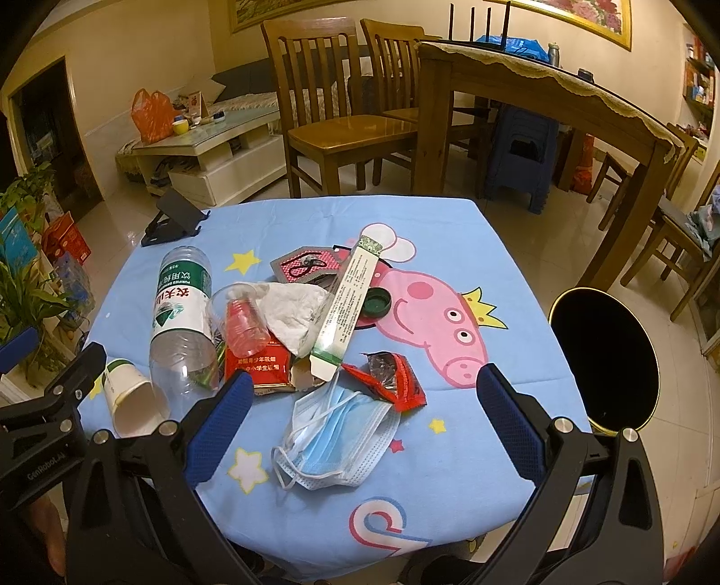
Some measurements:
viewer distance to the point at (511, 125): 41.0 inches
camera range gap the point at (345, 59) over the point at (151, 356): 29.9 inches
farther of the point at (302, 437) and the point at (492, 82): The point at (492, 82)
the point at (577, 224) camera distance: 49.8 inches
camera range to the point at (493, 361): 9.6 inches
Distance (the point at (302, 437), the point at (345, 59)): 54.9 inches
dist the point at (492, 82) to the point at (493, 361): 28.7 inches
